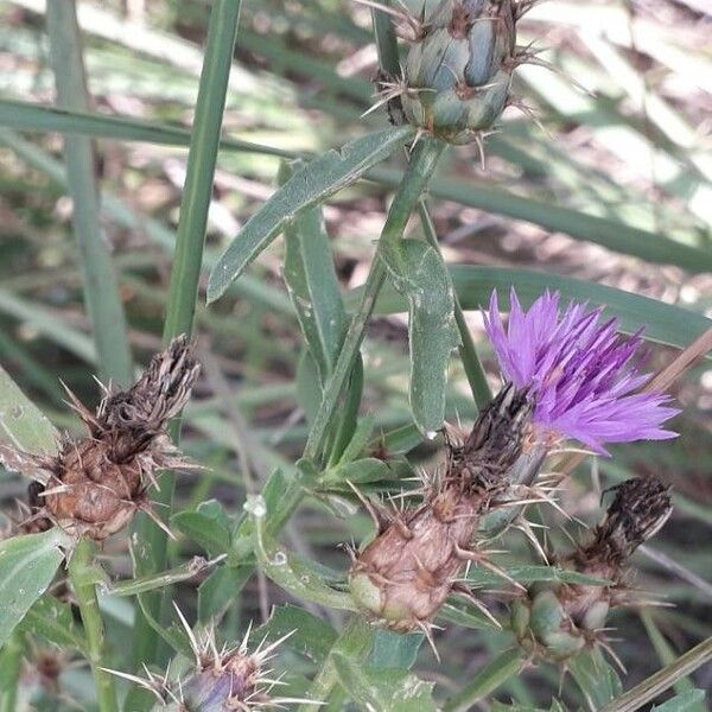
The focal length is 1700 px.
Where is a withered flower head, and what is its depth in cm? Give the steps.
Location: (438, 523)
Edge pixels: (376, 618), (523, 393)
Size in pixels = sqrt((523 - 376)^2 + (618 - 393)^2) = 269 px
Real size: about 2.7 cm
Depth = focal length * real size / size in pixels = 1700 * 2.7 / 269 = 17.1 cm
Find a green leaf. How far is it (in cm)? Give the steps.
Location: (315, 284)
Edge pixels: (293, 163), (324, 381)
Size in pixels = sqrt((324 - 293)^2 + (381 - 163)^2) = 220 px
Real size: about 2.7 cm
Depth = focal length * real size / size in pixels = 1700 * 2.7 / 220 = 20.9 cm
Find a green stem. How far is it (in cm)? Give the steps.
Location: (375, 284)
Edge pixels: (306, 457), (430, 139)
Size in pixels = sqrt((430 - 306)^2 + (457 - 139)^2) = 341 px
Real size: about 3.8 cm
Depth = focal length * real size / size in pixels = 1700 * 3.8 / 341 = 18.9 cm
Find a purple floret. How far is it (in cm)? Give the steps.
Location: (577, 372)
Edge pixels: (491, 303), (665, 438)
Size in pixels = sqrt((665 - 491)^2 + (438 - 303)^2) = 220 px
Real size: about 2.4 cm
Depth = focal length * real size / size in pixels = 1700 * 2.4 / 220 = 18.5 cm
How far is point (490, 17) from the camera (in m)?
0.18
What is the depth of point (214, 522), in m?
0.19
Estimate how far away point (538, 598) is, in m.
0.20
